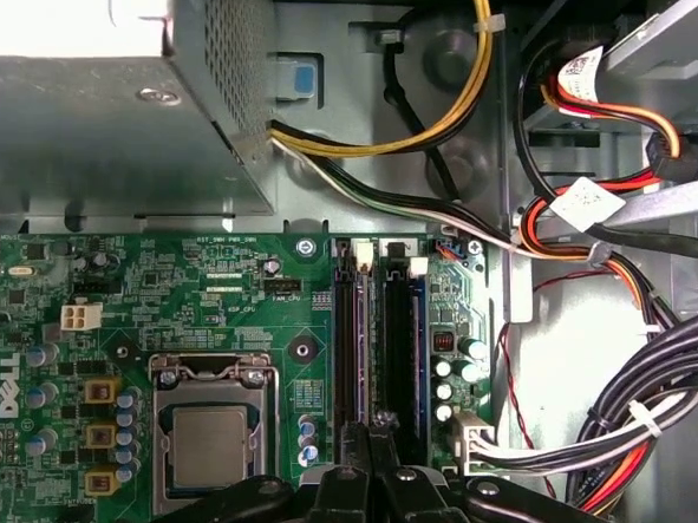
- measured depth of the surface at (469, 351): 19.5 cm.
- distance camera to the surface at (458, 295): 20.3 cm.
- more distant: the grey power supply at (92, 100) or the processor socket at (209, 443): The processor socket.
- camera depth of the green motherboard at (233, 282): 19.7 cm.
